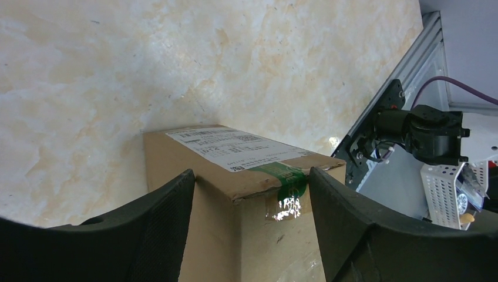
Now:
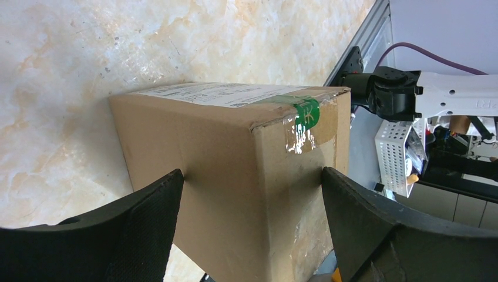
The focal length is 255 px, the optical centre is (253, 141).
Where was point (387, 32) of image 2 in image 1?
[439, 58]
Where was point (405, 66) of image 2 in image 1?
[462, 93]
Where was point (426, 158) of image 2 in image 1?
[487, 195]
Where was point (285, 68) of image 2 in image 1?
[311, 110]
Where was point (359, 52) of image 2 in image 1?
[400, 85]
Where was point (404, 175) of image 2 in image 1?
[457, 213]
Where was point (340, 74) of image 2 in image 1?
[375, 109]
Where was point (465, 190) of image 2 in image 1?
out of view
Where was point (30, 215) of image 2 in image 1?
hidden
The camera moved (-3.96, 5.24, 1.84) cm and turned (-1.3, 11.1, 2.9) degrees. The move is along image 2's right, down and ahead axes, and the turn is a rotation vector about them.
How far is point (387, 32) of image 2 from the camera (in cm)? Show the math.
In image 1: (439, 58)
Lens distortion: small
Corrected for the turn = (439, 58) rotated by (1.3, -11.1, -2.9) degrees = (369, 54)
Disparity in y = 54 - 32 = 22 px
Pixels from centre = 54 - 141 = -87 px
Depth = (focal length · move down - pixels from centre · move ahead) / disparity = (255 · 5.24 - (-87) · 1.84) / 22 = (1336.2 - (-160.08)) / 22 = 1496.28 / 22 = 68.0 cm
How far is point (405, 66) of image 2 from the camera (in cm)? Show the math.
In image 1: (462, 93)
Lens distortion: small
Corrected for the turn = (462, 93) rotated by (1.3, -11.1, -2.9) degrees = (388, 85)
Disparity in y = 85 - 66 = 19 px
Pixels from centre = 85 - 141 = -56 px
Depth = (focal length · move down - pixels from centre · move ahead) / disparity = (255 · 5.24 - (-56) · 1.84) / 19 = (1336.2 - (-103.04)) / 19 = 1439.24 / 19 = 75.7 cm
